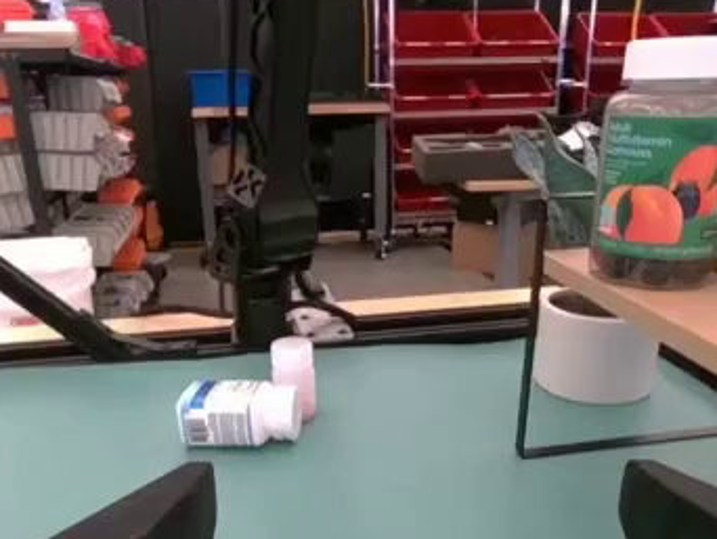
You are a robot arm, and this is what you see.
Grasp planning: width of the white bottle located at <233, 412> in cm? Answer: 4.8
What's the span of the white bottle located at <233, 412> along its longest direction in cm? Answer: 8.7
